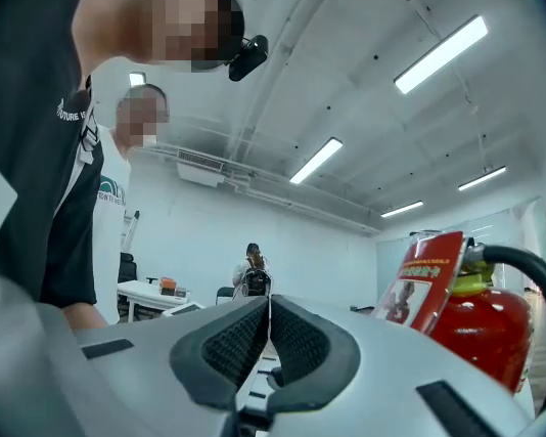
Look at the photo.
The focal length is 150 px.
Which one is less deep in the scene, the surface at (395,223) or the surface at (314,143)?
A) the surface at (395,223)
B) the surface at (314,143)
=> B
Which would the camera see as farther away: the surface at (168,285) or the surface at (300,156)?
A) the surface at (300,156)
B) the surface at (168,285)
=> A
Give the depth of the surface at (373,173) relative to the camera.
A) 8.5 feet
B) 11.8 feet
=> B
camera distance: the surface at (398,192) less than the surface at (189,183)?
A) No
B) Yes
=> A
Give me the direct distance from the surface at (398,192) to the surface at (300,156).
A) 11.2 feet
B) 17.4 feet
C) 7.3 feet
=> A
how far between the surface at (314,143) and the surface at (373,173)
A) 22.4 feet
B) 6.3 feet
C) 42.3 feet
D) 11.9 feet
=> B
